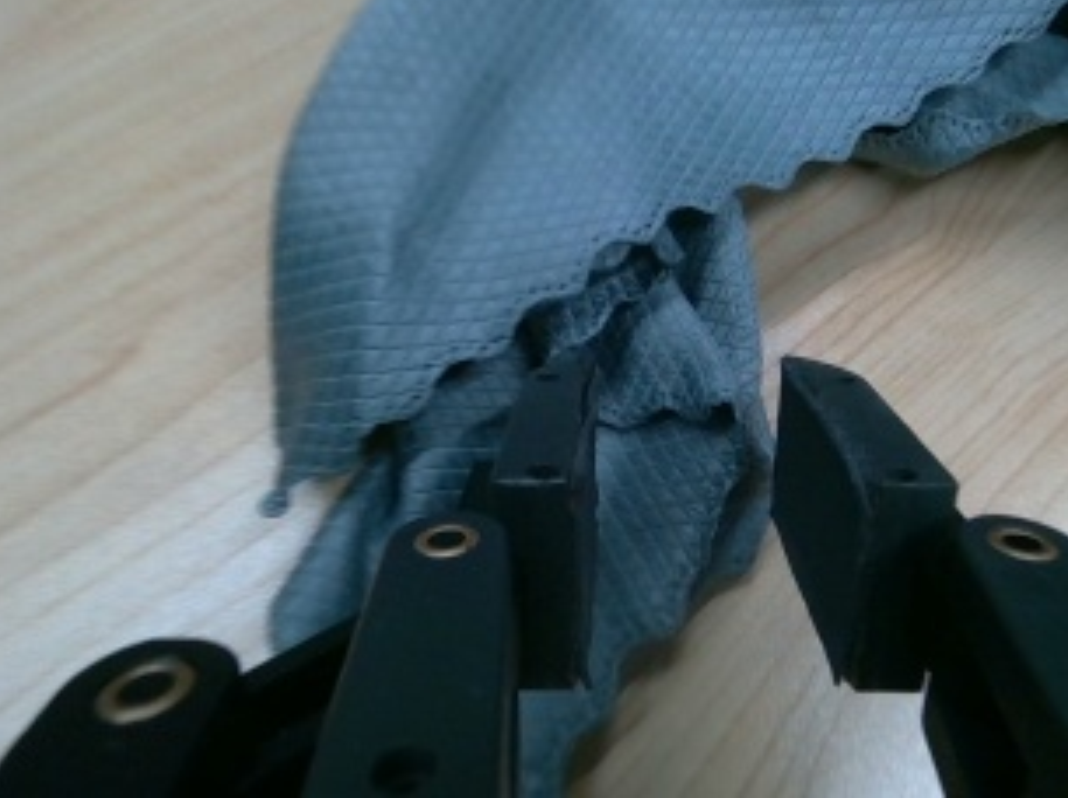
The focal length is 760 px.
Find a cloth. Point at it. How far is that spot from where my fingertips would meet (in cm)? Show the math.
Where the fingertips would meet: at (677, 429), depth ≈ 11.4 cm
Cloth: at (555, 106), depth ≈ 13.0 cm
Forward = object depth - fingertip depth = 13.0 - 11.4 = 1.6 cm
Right of the fingertips ≈ -2.0 cm
Down from the fingertips ≈ -5.4 cm
Distance = √(forward² + right² + down²) = √(1.6² + (-2.0)² + (-5.4)²) = 6.0 cm
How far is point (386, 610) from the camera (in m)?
0.06
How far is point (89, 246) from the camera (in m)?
0.14
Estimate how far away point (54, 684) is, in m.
0.11
